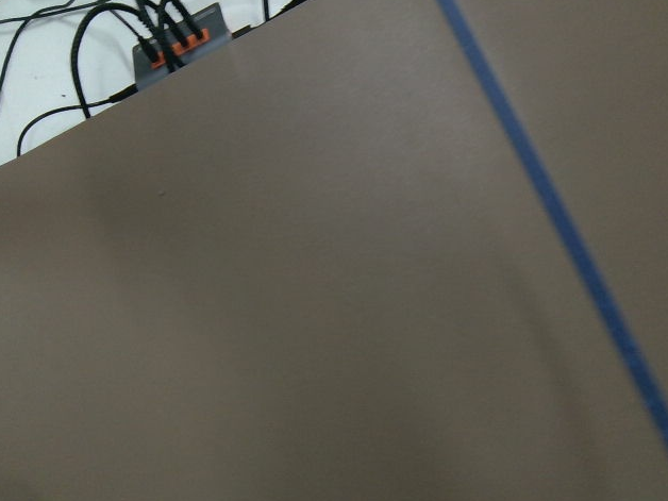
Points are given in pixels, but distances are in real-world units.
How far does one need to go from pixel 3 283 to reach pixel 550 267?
348 millimetres

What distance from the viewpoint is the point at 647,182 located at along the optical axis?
0.861 feet

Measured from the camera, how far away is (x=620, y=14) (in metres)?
0.28

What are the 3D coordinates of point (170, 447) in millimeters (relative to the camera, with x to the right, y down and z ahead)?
(-96, 116, 290)

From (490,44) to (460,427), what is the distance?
22.1cm

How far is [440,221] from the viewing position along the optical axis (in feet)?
0.92

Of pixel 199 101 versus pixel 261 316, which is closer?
pixel 261 316

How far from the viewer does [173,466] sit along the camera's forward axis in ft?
0.94

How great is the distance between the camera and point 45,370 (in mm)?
315

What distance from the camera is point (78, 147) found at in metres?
0.34

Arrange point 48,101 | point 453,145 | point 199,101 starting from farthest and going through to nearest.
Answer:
point 48,101 → point 199,101 → point 453,145

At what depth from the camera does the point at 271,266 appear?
29.8 cm

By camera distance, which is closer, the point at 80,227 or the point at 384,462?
the point at 384,462

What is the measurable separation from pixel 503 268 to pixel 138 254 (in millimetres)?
224

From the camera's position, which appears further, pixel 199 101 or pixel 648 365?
pixel 199 101

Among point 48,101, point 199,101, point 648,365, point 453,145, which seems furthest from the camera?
point 48,101

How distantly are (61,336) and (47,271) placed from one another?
0.04 m

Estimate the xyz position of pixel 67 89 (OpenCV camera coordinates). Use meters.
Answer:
(-0.262, -0.158, 0.483)

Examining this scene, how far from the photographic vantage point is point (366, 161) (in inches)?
11.72

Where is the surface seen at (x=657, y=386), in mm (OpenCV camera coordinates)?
(162, 68, 244)

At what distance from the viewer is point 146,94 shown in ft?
1.11

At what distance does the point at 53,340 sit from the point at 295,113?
0.21m

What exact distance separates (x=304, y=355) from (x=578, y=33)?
0.24 m
